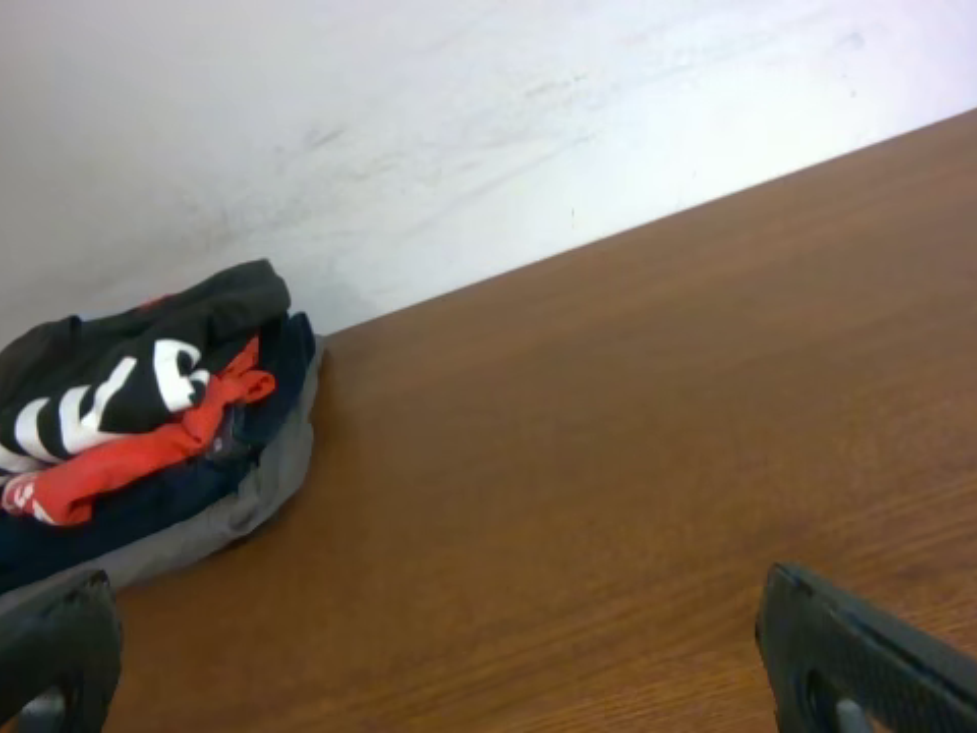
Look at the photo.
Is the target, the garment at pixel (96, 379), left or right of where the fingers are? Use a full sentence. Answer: In this image, the garment at pixel (96, 379) sits on the gripper's left.
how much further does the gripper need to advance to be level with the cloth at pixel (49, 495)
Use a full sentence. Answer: The forward offset of the cloth at pixel (49, 495) from the gripper's fingertips along the tool axis is 24.3 centimeters.
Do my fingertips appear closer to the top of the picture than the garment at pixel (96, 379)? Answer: No.
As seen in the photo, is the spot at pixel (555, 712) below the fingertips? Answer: Yes.
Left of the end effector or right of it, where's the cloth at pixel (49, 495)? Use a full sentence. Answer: Aligning the TCP with the cloth at pixel (49, 495) requires a shift to the left.
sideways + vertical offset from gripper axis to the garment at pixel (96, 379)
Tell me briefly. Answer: Move the gripper 21.6 centimeters left and 11.4 centimeters down.
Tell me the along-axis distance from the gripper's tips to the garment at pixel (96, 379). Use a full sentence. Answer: Depth-wise, along the approach, the garment at pixel (96, 379) lies in front of the fingers by 29.1 centimeters.
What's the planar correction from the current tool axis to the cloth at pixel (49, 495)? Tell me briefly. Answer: Move the gripper 23.3 centimeters left and 16.6 centimeters down.
